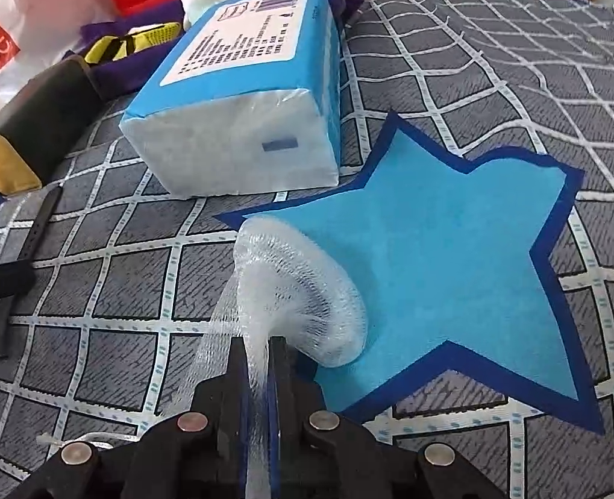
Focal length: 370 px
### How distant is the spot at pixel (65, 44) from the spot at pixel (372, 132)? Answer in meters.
Approximately 0.481 m

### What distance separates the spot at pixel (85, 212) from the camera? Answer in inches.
Approximately 7.8 in

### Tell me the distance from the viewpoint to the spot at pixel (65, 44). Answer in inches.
Approximately 15.2 in

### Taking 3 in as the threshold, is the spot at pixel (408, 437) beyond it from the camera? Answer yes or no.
Yes

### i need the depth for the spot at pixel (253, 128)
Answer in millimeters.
Approximately 142 mm

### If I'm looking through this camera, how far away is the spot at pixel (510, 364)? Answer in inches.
Approximately 3.9 in

